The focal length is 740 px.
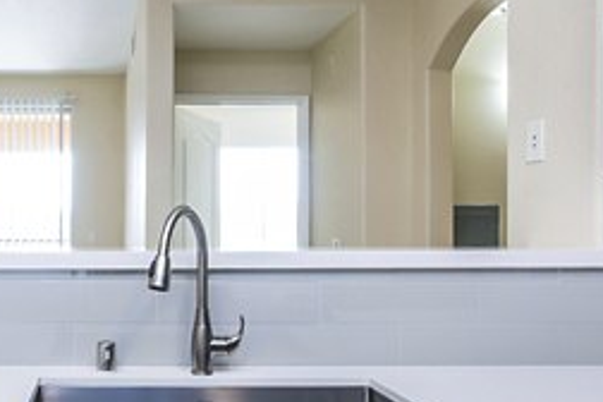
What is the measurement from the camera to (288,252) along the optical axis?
160cm

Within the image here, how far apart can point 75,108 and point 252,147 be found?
1786 mm

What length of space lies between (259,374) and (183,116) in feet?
12.3

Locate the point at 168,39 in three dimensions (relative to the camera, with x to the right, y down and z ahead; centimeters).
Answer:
(-68, -82, 373)

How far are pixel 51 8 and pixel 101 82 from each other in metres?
2.19

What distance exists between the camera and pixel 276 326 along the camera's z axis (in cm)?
160

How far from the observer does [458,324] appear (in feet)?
5.45

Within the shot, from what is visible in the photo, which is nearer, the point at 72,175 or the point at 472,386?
the point at 472,386

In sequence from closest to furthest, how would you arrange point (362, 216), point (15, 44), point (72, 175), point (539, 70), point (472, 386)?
point (472, 386) < point (539, 70) < point (362, 216) < point (15, 44) < point (72, 175)

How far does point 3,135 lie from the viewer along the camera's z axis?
21.4ft

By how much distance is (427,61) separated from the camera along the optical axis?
3.82 meters

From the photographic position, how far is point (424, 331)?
1.65m

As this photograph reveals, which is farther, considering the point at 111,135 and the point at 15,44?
the point at 111,135

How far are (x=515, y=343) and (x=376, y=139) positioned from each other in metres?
2.36

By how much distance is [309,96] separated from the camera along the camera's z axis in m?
5.16

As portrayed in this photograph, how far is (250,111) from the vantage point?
6177 mm

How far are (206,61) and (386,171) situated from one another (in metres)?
1.78

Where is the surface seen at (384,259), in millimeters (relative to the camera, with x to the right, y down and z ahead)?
(167, 126, 1631)

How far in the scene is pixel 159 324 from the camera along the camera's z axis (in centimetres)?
155

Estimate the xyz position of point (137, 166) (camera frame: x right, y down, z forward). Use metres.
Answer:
(-1.00, -0.21, 4.42)

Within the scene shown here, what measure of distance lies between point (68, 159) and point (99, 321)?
17.9ft

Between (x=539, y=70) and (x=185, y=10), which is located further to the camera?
(x=185, y=10)

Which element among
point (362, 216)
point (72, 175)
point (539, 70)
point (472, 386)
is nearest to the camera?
point (472, 386)
